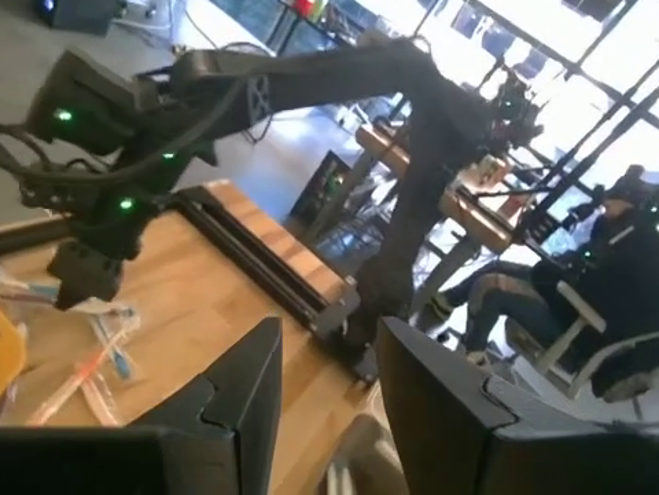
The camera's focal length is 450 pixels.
estimated depth of the spot at 135,319: 518 millimetres
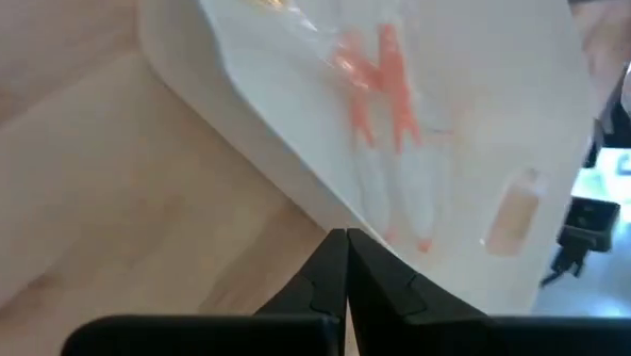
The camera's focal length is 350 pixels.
estimated depth of the spot at 295,213: 177 millimetres
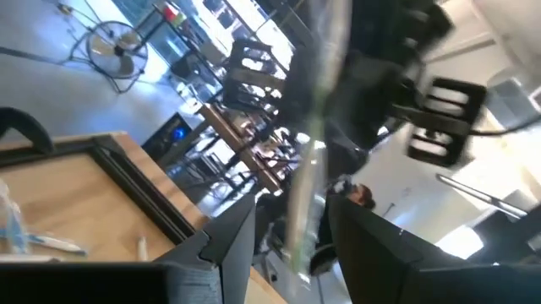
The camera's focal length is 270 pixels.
estimated depth of the spot at 422,181: 4430 millimetres
